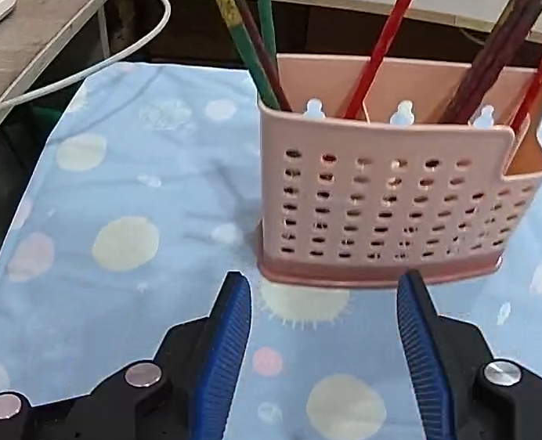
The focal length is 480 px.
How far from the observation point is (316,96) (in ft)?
0.95

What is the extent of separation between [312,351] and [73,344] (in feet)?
0.53

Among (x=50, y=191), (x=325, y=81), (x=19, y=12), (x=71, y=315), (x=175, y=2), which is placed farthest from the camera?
(x=175, y=2)

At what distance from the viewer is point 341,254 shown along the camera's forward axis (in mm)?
318

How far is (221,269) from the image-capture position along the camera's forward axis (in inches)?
13.63

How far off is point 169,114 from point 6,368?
0.28m

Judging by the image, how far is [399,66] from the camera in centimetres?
27.3

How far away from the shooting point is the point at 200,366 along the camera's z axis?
0.09 meters

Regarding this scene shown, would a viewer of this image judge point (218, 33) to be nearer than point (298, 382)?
No

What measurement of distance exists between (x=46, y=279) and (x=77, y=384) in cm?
9.0

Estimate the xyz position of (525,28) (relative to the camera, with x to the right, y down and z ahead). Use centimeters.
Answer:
(14.9, -11.0, 23.9)

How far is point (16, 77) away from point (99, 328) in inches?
9.81

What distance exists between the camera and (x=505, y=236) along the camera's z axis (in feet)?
1.04

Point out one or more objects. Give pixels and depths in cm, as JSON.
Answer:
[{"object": "holder", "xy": [384, 189], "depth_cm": 26.5}]

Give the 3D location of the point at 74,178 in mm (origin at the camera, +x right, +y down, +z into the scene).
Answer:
(-173, -33, 400)

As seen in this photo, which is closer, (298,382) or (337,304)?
(298,382)

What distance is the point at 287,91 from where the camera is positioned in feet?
0.93

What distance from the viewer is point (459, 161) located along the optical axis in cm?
25.0
